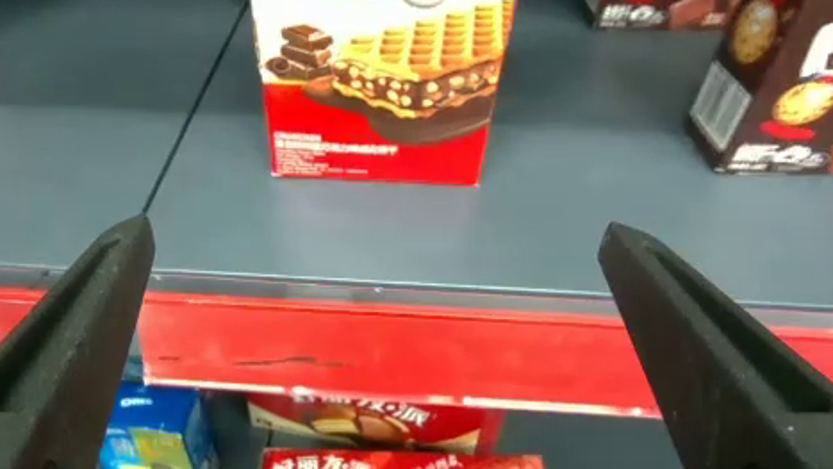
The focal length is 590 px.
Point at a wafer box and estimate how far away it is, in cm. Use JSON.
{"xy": [379, 59], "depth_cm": 22.8}
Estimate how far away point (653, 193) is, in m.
0.261
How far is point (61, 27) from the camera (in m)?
0.399
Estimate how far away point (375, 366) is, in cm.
23.2
